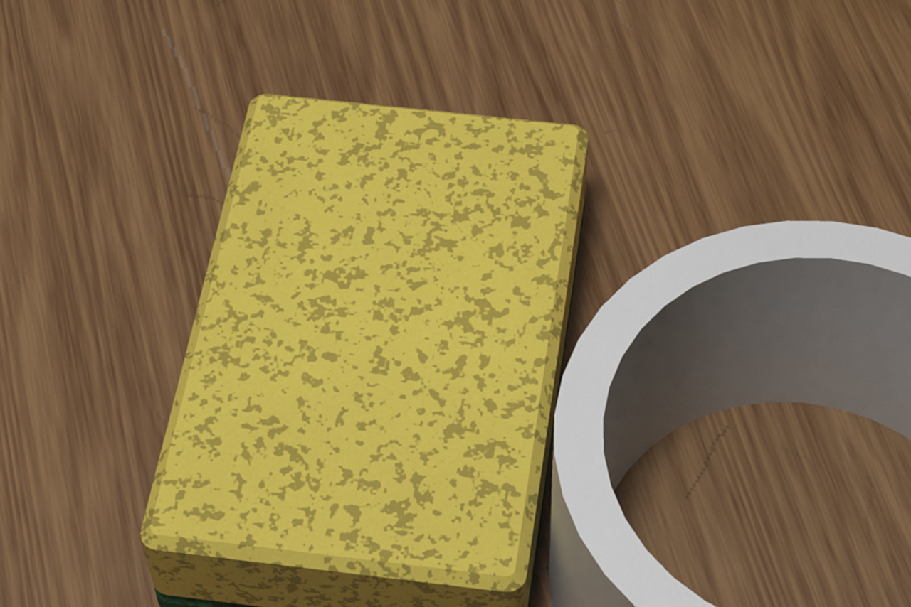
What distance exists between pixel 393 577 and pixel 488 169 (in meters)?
0.091

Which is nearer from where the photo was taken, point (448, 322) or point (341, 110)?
point (448, 322)

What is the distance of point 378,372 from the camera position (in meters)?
0.417

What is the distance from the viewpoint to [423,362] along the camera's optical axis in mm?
418

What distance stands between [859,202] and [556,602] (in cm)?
11.7

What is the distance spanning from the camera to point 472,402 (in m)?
0.413

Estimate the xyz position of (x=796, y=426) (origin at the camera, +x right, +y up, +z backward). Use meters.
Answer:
(0.066, -0.024, -0.441)

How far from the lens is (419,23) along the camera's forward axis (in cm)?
50.2

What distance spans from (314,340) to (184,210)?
6.6 centimetres

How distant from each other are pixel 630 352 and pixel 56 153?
14.9cm

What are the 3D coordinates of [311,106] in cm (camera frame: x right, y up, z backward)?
(-2.9, 4.0, -45.4)

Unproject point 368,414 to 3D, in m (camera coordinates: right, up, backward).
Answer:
(-0.016, -0.020, -0.412)

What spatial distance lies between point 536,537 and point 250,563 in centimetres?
5.4

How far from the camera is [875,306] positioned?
413 mm

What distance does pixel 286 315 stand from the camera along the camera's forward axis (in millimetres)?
425

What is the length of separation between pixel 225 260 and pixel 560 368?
68 millimetres

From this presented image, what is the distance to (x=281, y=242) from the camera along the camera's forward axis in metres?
0.434

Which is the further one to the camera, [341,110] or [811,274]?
[341,110]

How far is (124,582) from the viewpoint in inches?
16.66

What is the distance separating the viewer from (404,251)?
0.433 m
